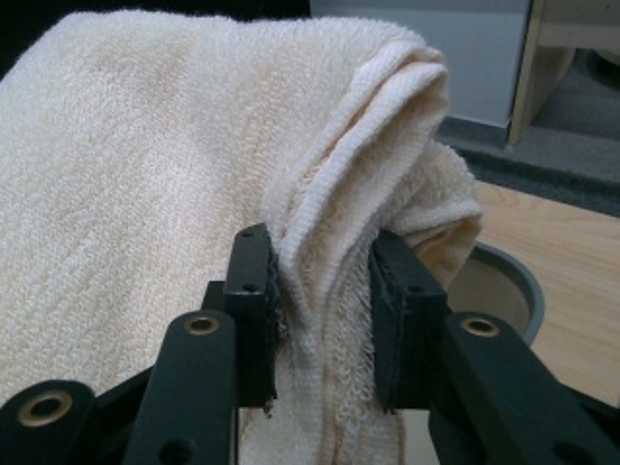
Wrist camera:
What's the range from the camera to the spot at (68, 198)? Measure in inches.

4.1 inches

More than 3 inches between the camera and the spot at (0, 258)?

yes

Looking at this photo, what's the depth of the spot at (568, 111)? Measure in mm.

1461 millimeters

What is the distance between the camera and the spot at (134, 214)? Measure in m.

0.105 meters

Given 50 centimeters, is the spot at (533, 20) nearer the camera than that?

no

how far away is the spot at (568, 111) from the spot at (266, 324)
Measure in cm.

168.8 centimeters

